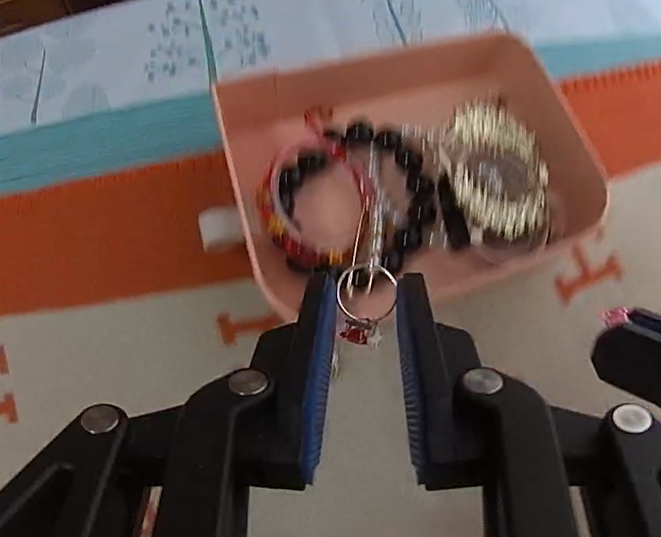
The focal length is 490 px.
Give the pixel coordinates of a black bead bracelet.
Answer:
(380, 170)

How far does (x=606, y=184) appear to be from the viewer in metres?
0.218

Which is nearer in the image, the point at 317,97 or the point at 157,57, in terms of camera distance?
the point at 317,97

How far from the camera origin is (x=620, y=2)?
1.056 ft

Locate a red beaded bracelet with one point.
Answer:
(292, 226)

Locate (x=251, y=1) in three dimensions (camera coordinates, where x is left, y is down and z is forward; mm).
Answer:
(59, -185, 306)

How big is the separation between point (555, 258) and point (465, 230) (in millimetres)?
68

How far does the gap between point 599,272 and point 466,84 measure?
5.61 inches

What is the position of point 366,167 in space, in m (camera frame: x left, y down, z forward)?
(-0.019, -0.054, 0.259)

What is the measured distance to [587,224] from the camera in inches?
9.01

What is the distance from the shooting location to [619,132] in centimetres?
28.2

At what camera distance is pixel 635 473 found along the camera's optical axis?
5.9cm

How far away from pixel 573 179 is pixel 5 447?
1.145 ft

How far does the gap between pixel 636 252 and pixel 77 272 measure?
323 millimetres

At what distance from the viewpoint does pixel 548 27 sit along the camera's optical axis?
30.8 centimetres

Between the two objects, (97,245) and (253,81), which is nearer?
(253,81)

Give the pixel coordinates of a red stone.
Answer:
[356,332]

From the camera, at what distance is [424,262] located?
9.81 inches

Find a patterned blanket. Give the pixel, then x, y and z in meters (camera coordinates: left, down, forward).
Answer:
(61,358), at (0.143, 0.055, 0.234)

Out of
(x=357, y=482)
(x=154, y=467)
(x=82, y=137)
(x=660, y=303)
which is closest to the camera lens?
(x=154, y=467)

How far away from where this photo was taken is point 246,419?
0.080 m
